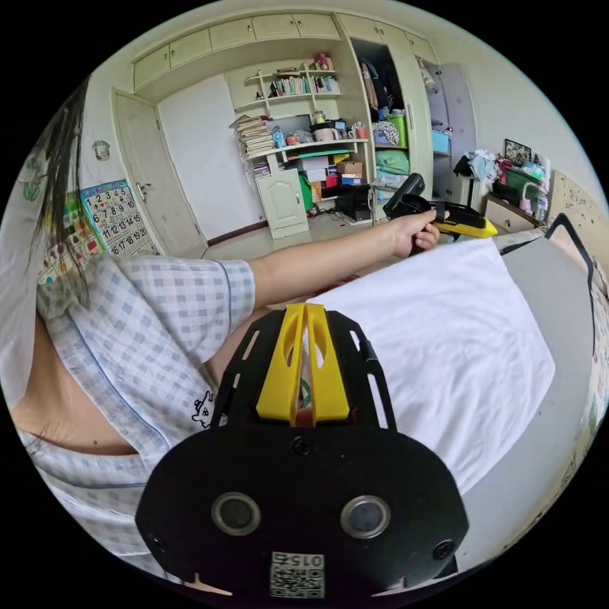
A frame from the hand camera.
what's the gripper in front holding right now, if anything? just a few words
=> nothing that i can see
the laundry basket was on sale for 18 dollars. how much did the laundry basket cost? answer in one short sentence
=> it cost 18 dollars.
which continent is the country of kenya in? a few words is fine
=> it's in africa
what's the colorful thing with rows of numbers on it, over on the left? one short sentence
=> it's a number chart hanging on the wall.
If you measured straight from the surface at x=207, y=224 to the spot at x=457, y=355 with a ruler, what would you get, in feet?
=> 9.3 feet
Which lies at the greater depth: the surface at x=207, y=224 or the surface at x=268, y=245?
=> the surface at x=207, y=224
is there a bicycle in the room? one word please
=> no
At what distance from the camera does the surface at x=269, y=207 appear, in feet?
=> 5.5 feet
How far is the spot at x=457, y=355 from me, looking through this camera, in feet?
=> 0.6 feet
